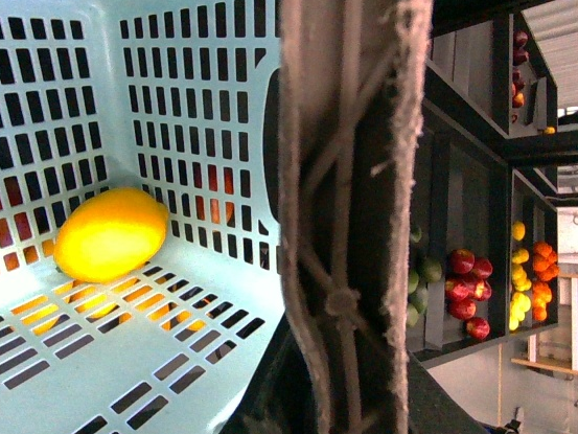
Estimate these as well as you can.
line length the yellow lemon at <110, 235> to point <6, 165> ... 79 mm
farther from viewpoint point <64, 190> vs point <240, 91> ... Point <64, 190>
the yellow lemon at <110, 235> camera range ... 290 mm
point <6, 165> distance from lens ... 270 mm
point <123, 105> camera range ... 314 mm
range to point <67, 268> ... 290 mm
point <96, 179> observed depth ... 318 mm
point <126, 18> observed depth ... 284 mm
